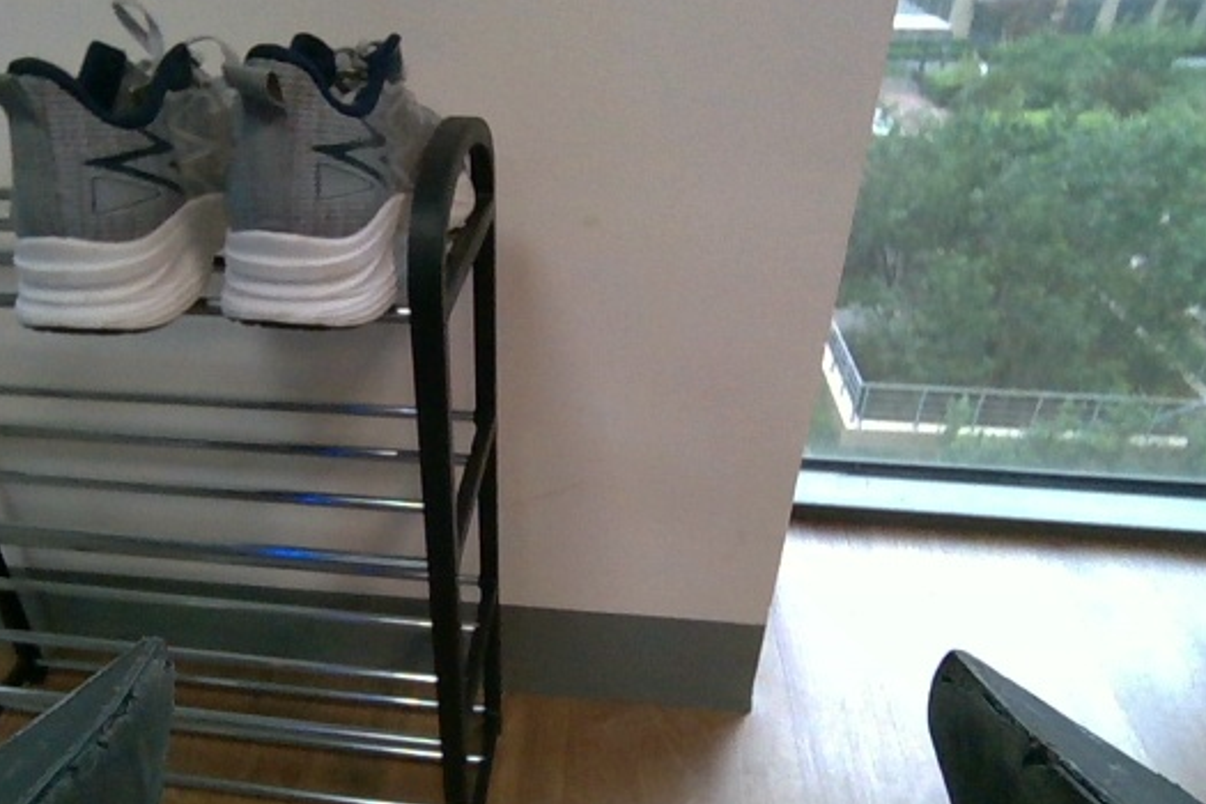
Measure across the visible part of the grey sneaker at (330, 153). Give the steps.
Actual size ≈ 12.5 cm
Edges: (327, 325), (332, 50)
Size in the image = √((332 − 327)² + (325 − 50)²) = 275 px
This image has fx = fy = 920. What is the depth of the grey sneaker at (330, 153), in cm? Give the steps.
Depth = focal length × actual size / size in the image = 920 × 12.5 / 275 = 41.8 cm
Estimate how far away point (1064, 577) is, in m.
1.024
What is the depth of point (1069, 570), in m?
1.034
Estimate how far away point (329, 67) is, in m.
0.412
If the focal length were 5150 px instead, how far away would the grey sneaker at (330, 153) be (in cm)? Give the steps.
Depth = focal length × actual size / size in the image = 5150 × 12.5 / 275 = 234.1 cm
